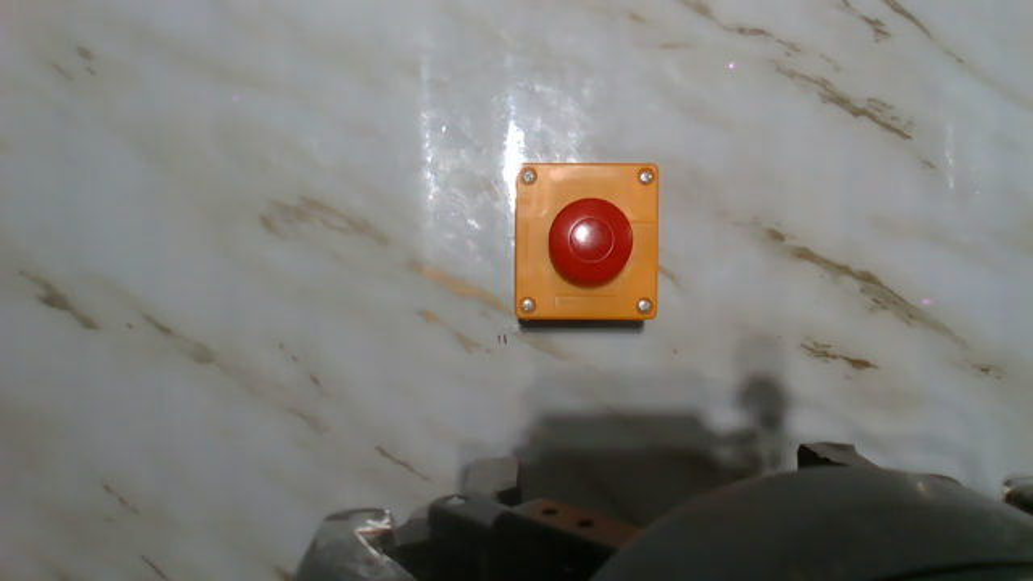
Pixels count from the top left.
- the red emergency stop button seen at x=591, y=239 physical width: 0.039m.
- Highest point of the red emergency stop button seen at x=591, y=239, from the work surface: 0.084m.
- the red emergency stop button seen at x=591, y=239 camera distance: 0.347m.
